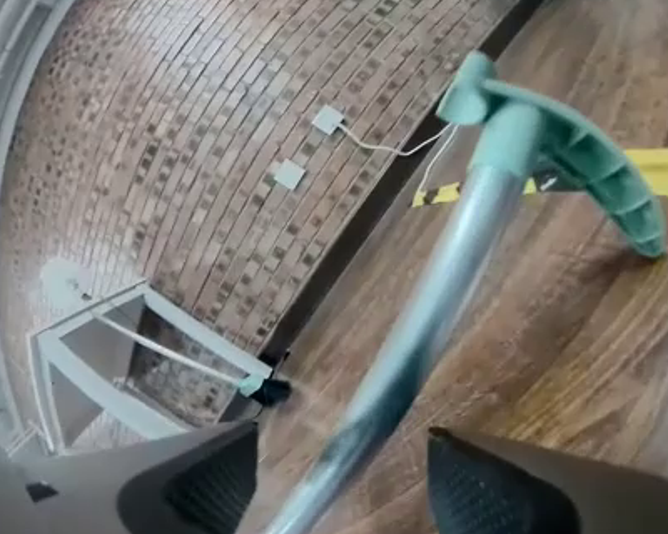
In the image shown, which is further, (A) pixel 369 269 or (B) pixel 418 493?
(A) pixel 369 269

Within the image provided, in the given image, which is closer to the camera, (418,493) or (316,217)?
(418,493)

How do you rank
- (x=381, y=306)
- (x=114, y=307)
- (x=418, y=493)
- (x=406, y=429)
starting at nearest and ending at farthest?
(x=418, y=493) → (x=406, y=429) → (x=381, y=306) → (x=114, y=307)

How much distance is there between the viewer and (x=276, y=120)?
884mm

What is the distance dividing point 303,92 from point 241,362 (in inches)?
43.22

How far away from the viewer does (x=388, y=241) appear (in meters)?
0.619

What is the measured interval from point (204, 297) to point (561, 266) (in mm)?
1160

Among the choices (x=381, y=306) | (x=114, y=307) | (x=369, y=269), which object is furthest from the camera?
(x=114, y=307)

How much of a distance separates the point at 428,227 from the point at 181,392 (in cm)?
144.7

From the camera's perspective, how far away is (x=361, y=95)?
0.857 m

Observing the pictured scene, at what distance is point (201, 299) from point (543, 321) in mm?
1164

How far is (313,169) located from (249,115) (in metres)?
0.325

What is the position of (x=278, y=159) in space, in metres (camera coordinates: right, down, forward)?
(-0.209, -0.405, 0.914)

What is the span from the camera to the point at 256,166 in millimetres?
920

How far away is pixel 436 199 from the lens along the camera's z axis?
1.492 feet

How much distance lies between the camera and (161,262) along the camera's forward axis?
1007 mm

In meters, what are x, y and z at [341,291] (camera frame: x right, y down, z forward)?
(0.023, 0.074, 0.768)

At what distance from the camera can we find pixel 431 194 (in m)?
0.507

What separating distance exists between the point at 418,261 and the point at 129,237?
1.236 meters

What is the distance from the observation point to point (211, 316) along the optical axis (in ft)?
3.447

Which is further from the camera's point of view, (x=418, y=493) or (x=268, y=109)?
(x=268, y=109)

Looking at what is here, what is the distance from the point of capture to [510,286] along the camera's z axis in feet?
0.533

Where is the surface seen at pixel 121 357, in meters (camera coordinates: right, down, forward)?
(-1.085, 0.423, 1.007)
